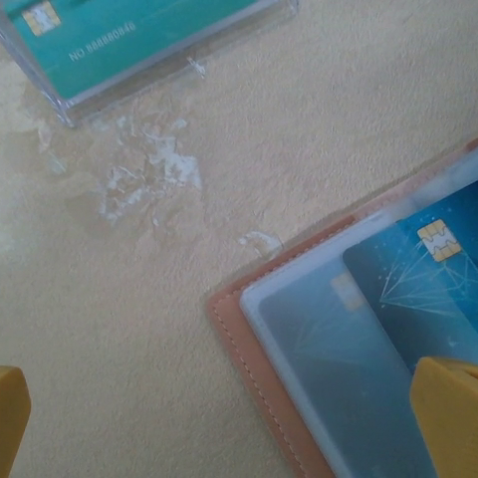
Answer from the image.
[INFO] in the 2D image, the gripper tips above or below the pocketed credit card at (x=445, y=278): Below.
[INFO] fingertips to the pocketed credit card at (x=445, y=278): Right 3 inches, up 0 inches, forward 1 inch.
